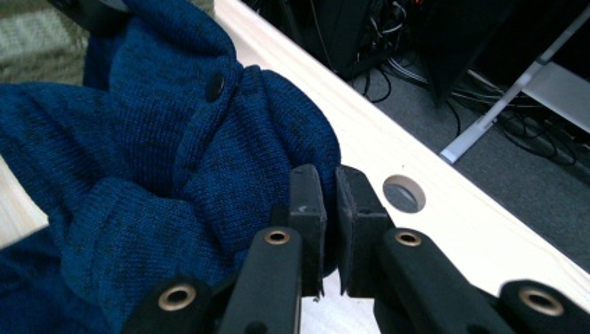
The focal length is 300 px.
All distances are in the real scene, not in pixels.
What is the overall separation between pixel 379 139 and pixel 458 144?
1.489 meters

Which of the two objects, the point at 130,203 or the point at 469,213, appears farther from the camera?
the point at 469,213

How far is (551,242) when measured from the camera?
141.8 centimetres

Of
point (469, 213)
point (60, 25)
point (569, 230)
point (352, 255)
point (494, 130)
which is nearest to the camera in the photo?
point (352, 255)

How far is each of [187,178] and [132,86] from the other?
1.78 inches

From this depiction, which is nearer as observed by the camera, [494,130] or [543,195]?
[543,195]

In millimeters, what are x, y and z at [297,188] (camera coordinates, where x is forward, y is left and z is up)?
(85, -1, -6)

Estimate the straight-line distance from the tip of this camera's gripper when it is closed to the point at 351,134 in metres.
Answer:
0.278

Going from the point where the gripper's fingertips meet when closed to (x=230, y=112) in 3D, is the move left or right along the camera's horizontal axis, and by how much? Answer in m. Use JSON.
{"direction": "left", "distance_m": 0.031}

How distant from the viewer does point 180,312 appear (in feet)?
0.165

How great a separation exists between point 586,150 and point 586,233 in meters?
0.687

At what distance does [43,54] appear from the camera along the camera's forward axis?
0.892 ft

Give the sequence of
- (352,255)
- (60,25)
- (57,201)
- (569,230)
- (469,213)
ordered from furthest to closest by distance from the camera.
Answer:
(569,230), (469,213), (60,25), (57,201), (352,255)

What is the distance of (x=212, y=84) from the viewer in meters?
0.118

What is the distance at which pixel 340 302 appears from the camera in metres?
0.255

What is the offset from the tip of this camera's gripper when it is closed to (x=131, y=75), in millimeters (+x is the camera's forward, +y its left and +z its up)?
(10, 75, 44)

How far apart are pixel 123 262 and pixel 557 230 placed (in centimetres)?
194.0

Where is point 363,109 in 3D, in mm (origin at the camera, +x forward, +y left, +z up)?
(414, -95, 79)

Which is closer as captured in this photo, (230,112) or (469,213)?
(230,112)

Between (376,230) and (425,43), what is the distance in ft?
6.184

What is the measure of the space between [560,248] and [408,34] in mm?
1342

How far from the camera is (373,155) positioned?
36.6 cm

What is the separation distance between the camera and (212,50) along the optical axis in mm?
123

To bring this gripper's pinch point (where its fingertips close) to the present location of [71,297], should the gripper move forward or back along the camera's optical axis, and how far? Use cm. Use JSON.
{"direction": "forward", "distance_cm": 9.1}

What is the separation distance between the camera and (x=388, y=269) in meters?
0.063

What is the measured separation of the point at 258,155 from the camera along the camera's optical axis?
0.328ft

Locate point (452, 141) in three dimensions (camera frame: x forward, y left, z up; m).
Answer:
(1.689, -0.888, 0.143)
